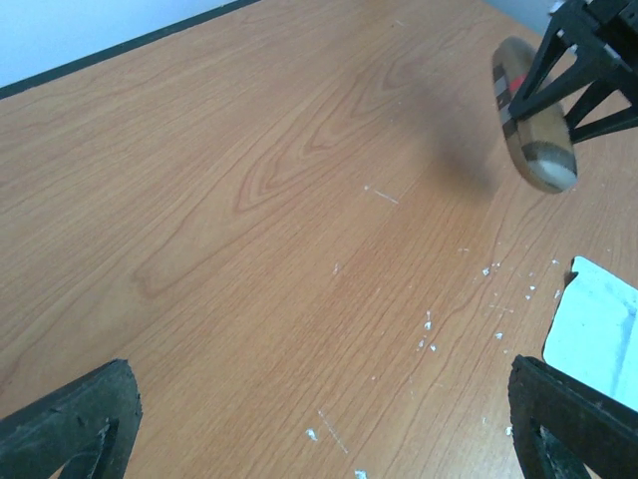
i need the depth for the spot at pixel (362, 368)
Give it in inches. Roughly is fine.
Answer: 10 in
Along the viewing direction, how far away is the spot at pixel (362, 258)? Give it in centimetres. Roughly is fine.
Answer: 31 cm
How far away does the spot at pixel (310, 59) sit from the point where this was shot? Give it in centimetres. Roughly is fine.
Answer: 43 cm
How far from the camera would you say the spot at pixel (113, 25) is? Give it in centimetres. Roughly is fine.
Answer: 38 cm
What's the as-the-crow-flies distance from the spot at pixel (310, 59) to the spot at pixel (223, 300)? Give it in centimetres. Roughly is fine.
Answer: 30 cm
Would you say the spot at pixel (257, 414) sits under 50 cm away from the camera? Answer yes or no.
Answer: yes
